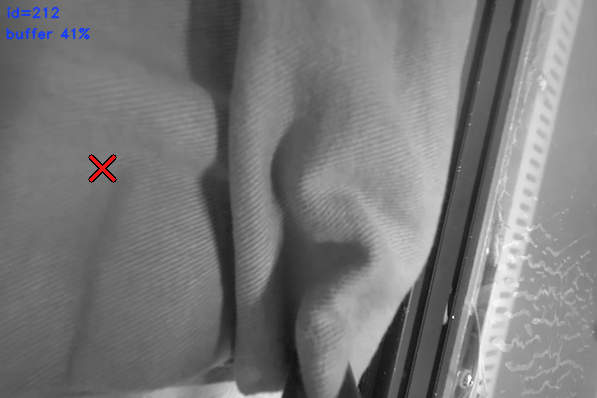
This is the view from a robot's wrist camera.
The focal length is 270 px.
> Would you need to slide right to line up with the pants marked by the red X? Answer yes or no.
No
